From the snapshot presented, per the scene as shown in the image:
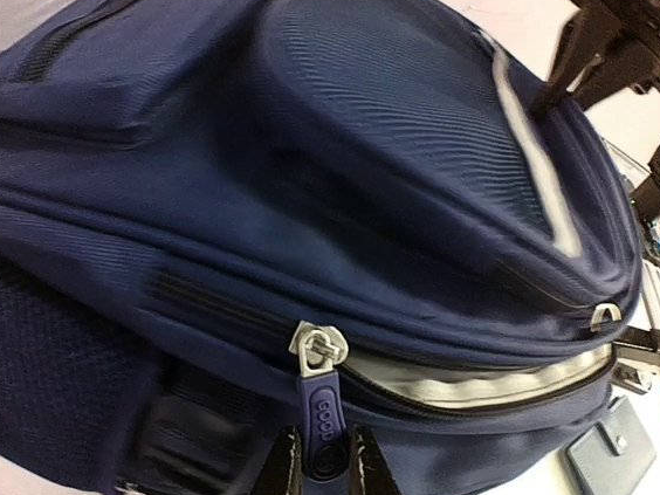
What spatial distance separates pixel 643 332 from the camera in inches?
10.62

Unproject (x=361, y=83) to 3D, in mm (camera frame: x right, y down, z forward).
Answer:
(8, -43, 99)

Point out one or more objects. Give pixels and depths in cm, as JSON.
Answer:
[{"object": "backpack", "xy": [410, 174], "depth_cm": 8.8}]

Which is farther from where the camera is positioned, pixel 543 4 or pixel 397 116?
pixel 543 4

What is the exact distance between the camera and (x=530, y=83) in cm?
21.0

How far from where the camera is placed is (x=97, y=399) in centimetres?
10.1

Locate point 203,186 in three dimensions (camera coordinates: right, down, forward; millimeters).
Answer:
(-31, -15, 92)

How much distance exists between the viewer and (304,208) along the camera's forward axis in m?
0.098

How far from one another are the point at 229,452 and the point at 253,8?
0.144m

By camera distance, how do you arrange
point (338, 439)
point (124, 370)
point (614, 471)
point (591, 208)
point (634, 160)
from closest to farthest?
point (338, 439), point (124, 370), point (591, 208), point (614, 471), point (634, 160)

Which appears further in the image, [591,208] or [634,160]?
[634,160]

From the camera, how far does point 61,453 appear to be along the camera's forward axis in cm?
9.5

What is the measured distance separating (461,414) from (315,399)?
47mm

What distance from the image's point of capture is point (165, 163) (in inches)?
3.57

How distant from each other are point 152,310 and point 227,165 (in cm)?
4.0

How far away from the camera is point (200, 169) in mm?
93

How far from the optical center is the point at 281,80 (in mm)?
86

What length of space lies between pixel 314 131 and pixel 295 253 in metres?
0.029
